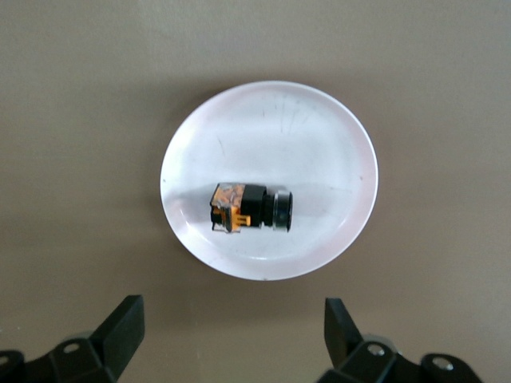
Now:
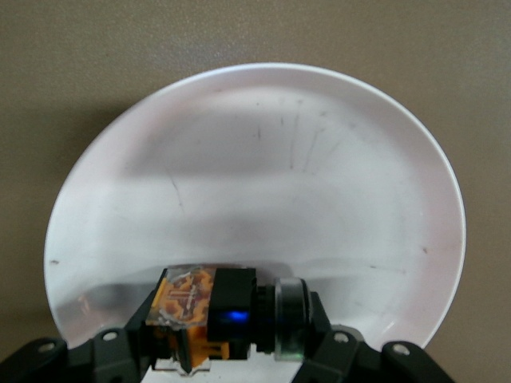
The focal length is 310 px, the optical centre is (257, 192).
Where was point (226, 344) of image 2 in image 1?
[249, 217]
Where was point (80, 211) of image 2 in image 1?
[175, 156]
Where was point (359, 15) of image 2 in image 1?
[317, 48]
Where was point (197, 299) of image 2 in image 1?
[235, 197]
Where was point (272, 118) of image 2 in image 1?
[270, 105]
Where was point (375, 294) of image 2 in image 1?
[334, 204]
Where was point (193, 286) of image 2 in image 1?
[233, 192]
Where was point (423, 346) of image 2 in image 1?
[358, 233]
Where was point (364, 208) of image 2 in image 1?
[324, 154]
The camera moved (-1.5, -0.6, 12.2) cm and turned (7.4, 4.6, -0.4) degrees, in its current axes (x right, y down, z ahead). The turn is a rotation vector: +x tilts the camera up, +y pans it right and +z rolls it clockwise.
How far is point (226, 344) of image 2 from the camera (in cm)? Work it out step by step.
Match in image 1: (249, 217)
Lens distortion: small
Corrected for the turn = (249, 217) rotated by (-7.4, -4.6, 0.4) degrees = (223, 258)
Disparity in y = 258 - 344 = -86 px
Pixels from centre = 258 - 192 = 66 px
Depth = (focal length * move down - pixels from centre * move ahead) / disparity = (310 * (-0.6) - 66 * 12.2) / (-86) = (-186 - 805.2) / (-86) = -991.2 / (-86) = 11.5 cm
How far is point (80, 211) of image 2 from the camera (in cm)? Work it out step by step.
Match in image 1: (175, 156)
Lens distortion: small
Corrected for the turn = (175, 156) rotated by (-7.4, -4.6, 0.4) degrees = (148, 195)
Disparity in x = 148 - 80 = 68 px
Pixels from centre = 148 - 257 = -109 px
Depth = (focal length * move right - pixels from centre * move ahead) / disparity = (310 * (-1.5) - (-109) * 12.2) / 68 = (-465 - (-1329.8)) / 68 = 864.8 / 68 = 12.7 cm
